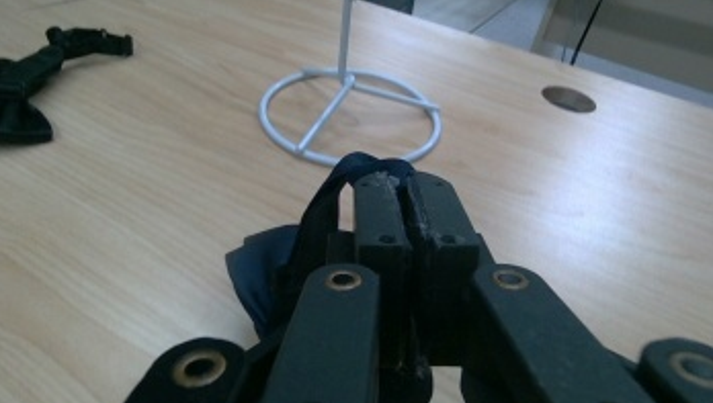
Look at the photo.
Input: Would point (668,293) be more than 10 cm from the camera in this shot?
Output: Yep
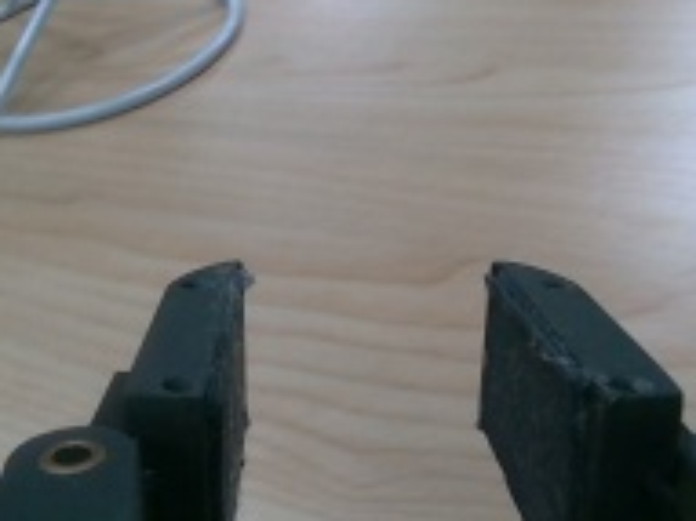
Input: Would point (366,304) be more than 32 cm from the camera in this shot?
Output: Nope
